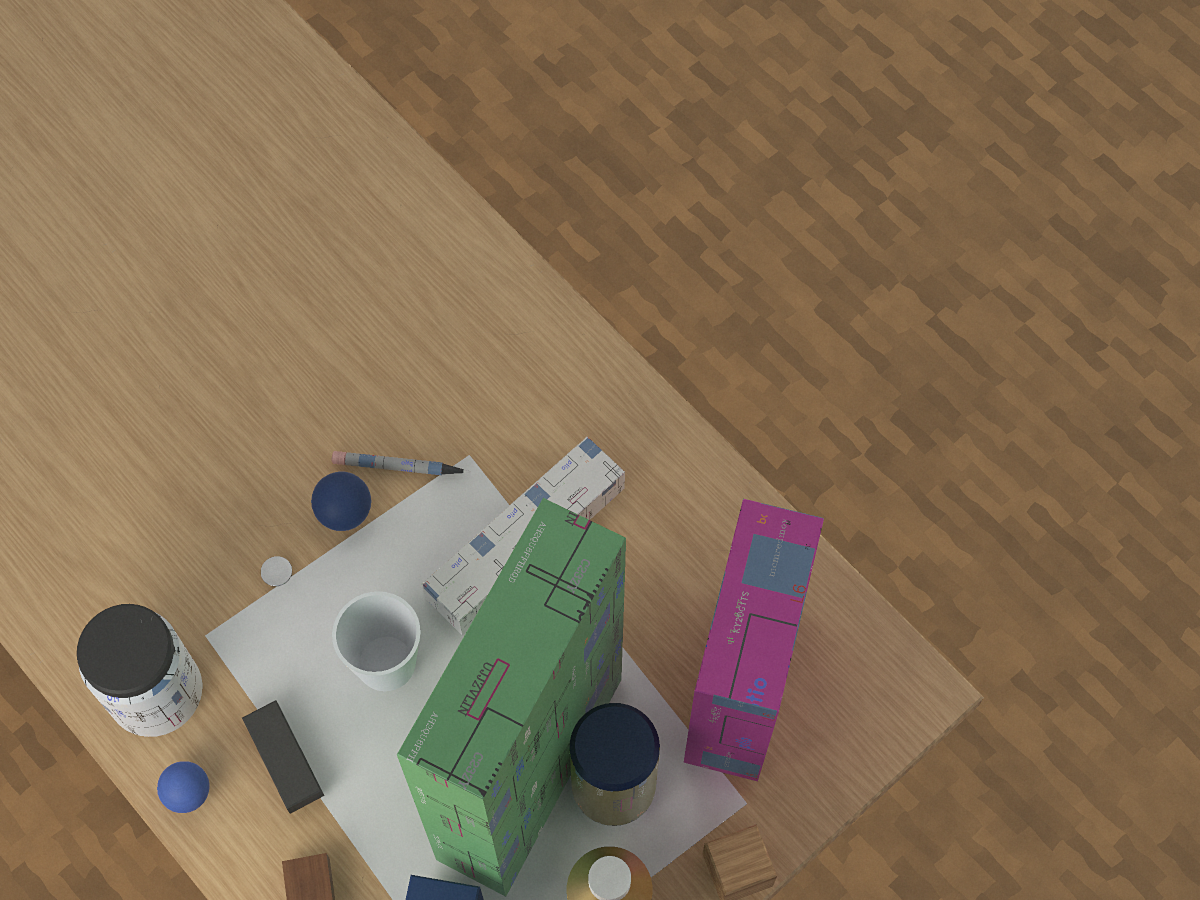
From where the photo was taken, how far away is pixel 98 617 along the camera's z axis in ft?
4.840

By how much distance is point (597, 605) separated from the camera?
129.4 cm

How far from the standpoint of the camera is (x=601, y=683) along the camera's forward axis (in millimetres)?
1476

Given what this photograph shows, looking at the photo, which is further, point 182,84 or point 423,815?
point 182,84

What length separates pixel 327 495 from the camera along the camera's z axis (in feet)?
5.211

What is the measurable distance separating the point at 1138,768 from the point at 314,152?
113.0 centimetres

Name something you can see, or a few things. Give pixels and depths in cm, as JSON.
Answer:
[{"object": "ball", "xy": [183, 787], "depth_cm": 150.3}]

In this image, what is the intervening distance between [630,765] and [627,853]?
2.48 inches

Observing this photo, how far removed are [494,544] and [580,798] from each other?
220 mm

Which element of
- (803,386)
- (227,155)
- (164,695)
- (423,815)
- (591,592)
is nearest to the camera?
(591,592)

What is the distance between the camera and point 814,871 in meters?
2.129

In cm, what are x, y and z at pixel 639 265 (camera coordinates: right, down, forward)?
(4.9, -22.8, 242.5)

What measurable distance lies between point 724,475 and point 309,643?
1.215ft

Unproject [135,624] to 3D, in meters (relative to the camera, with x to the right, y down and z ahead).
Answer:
(-0.349, 0.131, 1.473)

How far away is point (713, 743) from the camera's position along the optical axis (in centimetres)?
147.5

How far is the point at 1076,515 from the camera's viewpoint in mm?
2293

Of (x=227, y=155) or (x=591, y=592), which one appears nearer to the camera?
(x=591, y=592)

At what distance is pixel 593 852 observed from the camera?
1418 millimetres
